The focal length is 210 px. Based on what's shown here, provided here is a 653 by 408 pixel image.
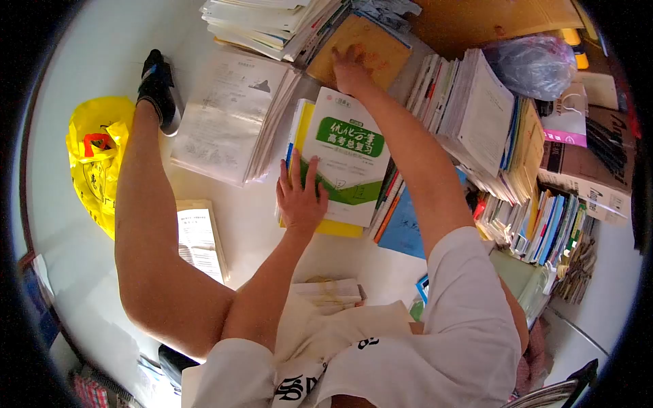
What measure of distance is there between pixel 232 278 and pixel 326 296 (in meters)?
0.282

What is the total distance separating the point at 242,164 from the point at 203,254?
11.85 inches

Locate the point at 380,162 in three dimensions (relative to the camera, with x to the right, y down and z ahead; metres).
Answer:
(0.123, -0.101, 0.505)

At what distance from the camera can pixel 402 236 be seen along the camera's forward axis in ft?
1.767

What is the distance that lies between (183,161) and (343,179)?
1.231ft

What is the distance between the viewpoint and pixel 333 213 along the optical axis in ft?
1.622

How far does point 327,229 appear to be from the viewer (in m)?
0.498

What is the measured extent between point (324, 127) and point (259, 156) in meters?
0.159

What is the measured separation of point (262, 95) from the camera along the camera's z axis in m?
0.376

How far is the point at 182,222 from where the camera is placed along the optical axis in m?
0.448

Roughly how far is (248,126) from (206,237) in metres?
0.312

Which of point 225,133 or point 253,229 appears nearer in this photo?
point 225,133

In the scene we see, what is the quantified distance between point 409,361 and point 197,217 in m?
0.539

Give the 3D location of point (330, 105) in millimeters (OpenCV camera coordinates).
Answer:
(0, -221, 436)

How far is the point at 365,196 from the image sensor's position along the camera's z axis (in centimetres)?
50.8

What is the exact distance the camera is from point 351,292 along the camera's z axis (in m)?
0.586

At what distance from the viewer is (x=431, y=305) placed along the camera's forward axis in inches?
9.01

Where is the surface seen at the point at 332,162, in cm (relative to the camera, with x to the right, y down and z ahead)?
(0.3, -9.2, 46.9)

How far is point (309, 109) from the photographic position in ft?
1.397
